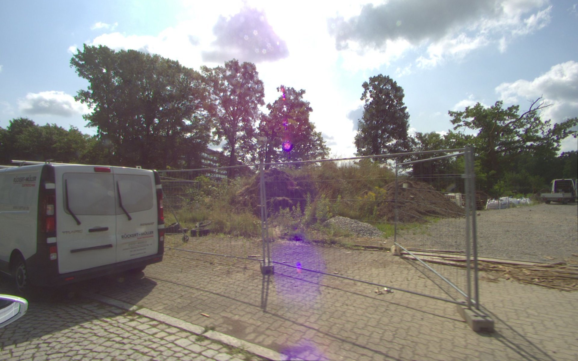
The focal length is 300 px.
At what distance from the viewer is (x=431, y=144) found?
4580 cm

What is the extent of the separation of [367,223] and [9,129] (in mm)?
101994

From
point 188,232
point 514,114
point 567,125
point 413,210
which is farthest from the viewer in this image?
point 514,114

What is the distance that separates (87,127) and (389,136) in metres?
56.6

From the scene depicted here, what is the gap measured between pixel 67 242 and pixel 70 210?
417 mm

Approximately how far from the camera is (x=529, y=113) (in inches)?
2048

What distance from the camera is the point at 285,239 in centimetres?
870

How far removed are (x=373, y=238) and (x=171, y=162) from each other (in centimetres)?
5572

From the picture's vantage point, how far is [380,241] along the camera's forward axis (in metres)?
8.25

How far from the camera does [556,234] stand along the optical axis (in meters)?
9.60

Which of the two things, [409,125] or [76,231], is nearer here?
[76,231]

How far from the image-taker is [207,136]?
204 feet

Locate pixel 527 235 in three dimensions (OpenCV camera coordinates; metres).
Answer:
(7.64, 1.52, 9.49)

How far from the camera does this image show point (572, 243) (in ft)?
26.3

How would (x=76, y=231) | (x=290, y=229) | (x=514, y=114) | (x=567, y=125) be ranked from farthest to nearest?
(x=514, y=114), (x=567, y=125), (x=290, y=229), (x=76, y=231)

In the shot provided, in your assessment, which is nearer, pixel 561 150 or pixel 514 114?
pixel 561 150

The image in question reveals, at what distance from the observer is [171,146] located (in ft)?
185

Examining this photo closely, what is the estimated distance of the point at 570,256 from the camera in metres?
6.49

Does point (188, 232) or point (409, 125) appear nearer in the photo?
point (188, 232)

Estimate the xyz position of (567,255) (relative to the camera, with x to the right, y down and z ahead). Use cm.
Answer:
(629, 150, 669)

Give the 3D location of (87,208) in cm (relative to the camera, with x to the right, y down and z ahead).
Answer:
(-296, 31, 432)

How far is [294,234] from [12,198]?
620cm

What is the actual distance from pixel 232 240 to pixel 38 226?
17.1 feet
